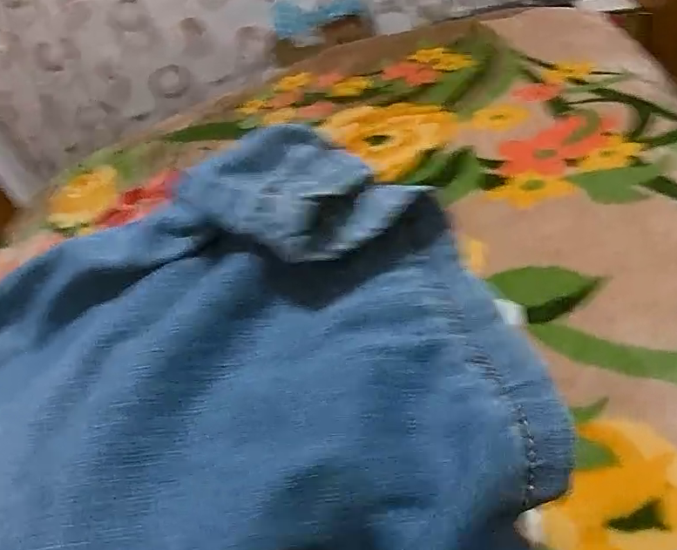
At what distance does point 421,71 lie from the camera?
1.023 m

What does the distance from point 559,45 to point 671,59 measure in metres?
0.788

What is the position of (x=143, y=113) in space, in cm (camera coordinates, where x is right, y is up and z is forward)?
(-74.6, 63.4, 190.8)

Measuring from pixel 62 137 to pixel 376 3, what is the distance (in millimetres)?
1270

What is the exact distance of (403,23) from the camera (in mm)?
1735

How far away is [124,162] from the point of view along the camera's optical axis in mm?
1265

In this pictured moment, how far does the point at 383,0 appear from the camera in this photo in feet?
5.533

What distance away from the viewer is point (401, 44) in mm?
1179

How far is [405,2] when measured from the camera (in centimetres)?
168.8

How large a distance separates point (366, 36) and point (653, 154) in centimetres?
115.8

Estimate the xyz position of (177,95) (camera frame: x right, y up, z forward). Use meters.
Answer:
(-0.605, 0.681, 1.876)

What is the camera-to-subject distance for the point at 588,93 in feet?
2.578

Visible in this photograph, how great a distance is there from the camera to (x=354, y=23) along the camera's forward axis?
1.562 meters

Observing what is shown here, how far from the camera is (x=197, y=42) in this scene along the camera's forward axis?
1.751 m

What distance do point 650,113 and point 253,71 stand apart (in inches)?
57.50

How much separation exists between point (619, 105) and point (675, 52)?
966mm

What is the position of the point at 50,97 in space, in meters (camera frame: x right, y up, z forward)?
(-1.118, 0.732, 1.800)
